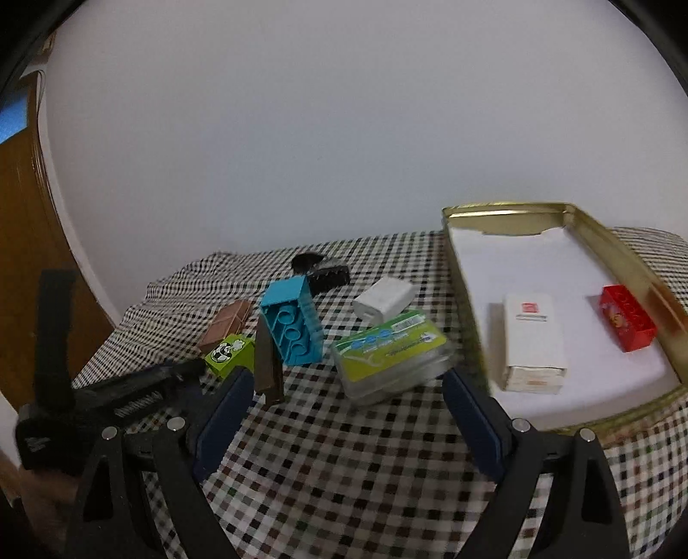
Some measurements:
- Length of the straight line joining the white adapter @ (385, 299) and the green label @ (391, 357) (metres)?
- about 0.075 m
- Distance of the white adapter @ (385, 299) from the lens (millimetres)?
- about 228 mm
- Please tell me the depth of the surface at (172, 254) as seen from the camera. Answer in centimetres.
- about 54.6 cm
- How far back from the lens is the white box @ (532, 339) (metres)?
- about 0.135 m
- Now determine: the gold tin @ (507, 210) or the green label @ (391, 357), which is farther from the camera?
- the gold tin
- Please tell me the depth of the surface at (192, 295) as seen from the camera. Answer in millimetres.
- about 395 mm
